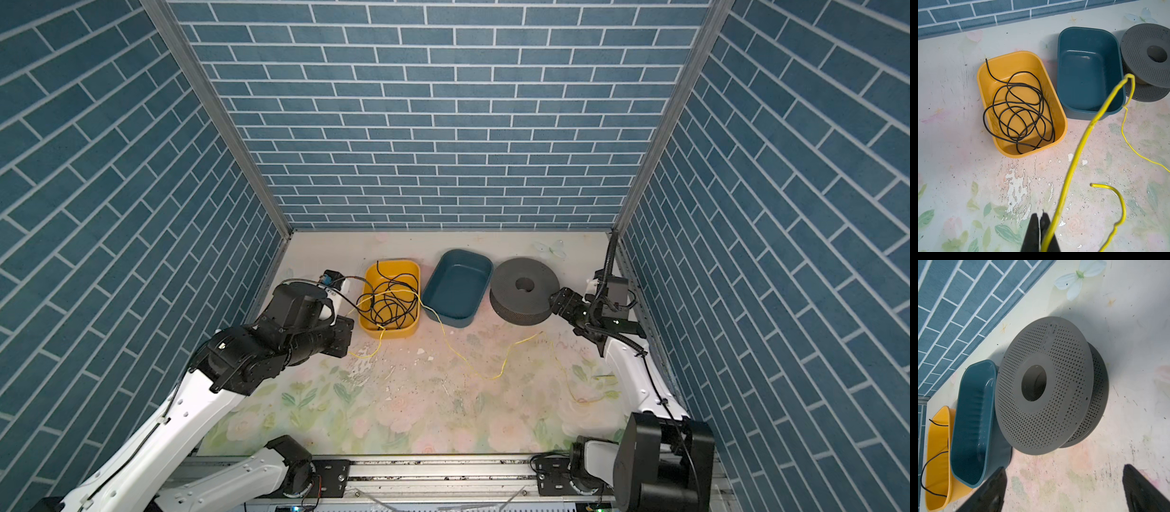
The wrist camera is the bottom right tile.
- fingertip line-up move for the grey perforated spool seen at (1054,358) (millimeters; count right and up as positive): (-9, 35)
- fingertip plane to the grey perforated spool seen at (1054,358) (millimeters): 142
